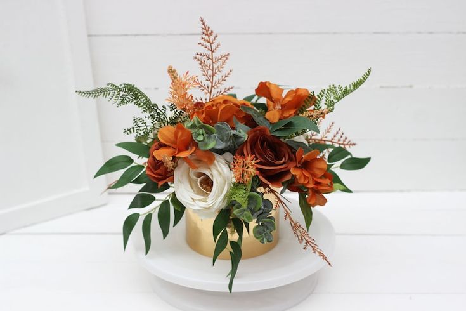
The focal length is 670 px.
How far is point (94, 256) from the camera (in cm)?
100.8
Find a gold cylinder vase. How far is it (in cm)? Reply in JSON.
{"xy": [208, 244], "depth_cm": 88.1}
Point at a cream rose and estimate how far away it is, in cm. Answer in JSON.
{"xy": [203, 185], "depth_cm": 80.8}
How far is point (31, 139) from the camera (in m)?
1.074
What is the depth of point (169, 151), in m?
0.780
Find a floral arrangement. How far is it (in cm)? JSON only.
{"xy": [229, 153], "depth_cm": 80.9}
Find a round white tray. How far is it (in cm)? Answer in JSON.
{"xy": [250, 270], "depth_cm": 85.0}
